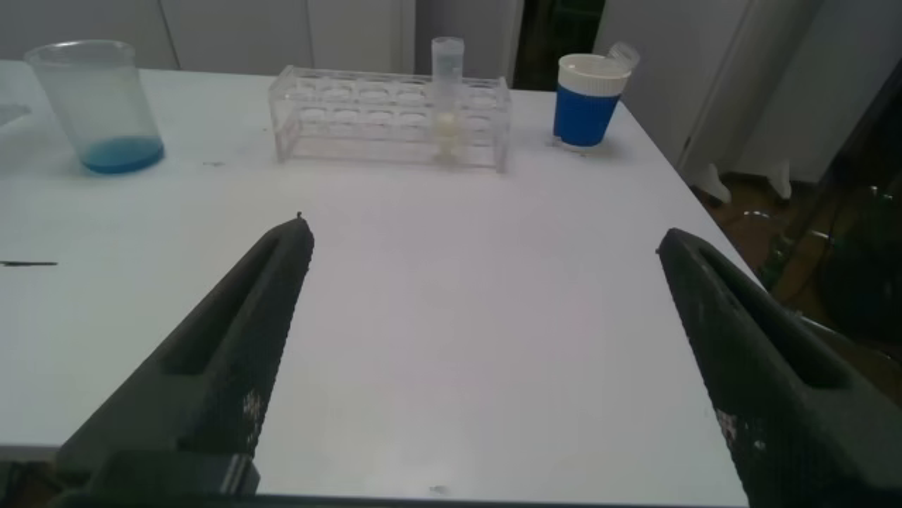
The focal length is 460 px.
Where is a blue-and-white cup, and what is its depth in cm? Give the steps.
Position in the image: (594, 75)
Edges: (589, 146), (595, 55)
Size in the image = sqrt((595 - 589)^2 + (146 - 55)^2) = 91 px
Actual size ≈ 10.2 cm
Distance from the camera = focal length * actual size / size in the image = 460 * 10.2 / 91 = 51.6 cm
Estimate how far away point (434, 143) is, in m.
0.484
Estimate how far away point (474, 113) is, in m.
0.488
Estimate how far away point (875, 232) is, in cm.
131.0
